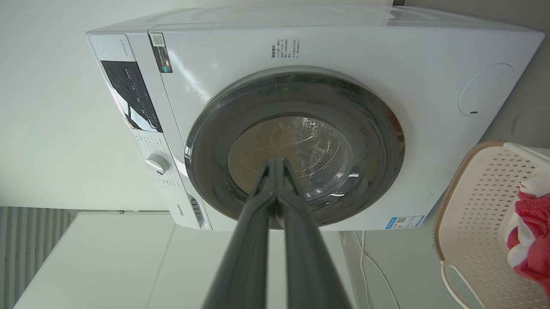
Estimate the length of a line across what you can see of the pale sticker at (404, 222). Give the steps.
Actual span ≈ 11.3 cm
Endpoints: (388, 223), (421, 221)
Span in pixels = √((421 − 388)² + (223 − 221)²) = 33 px
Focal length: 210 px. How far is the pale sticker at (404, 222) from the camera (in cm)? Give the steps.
Depth = focal length × actual span ÷ span in pixels = 210 × 11.3 ÷ 33 = 71.9 cm
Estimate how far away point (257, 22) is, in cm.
37.5
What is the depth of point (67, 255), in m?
1.604
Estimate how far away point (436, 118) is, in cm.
45.1
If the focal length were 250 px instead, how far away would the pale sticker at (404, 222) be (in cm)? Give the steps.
Depth = focal length × actual span ÷ span in pixels = 250 × 11.3 ÷ 33 = 85.6 cm
